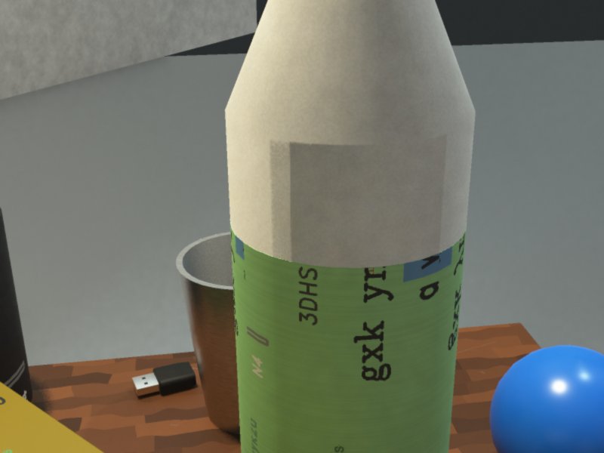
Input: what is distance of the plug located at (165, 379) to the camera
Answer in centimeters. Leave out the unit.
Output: 41.9
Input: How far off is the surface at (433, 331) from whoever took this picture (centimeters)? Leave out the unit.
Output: 23.9
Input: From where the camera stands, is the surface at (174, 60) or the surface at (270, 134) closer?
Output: surface at (270, 134)
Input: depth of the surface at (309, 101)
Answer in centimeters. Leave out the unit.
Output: 20.8
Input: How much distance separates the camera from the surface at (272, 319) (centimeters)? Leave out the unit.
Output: 23.6
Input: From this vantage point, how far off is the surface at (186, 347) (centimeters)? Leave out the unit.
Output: 166.3
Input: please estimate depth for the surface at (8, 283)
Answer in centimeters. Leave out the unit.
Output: 37.4
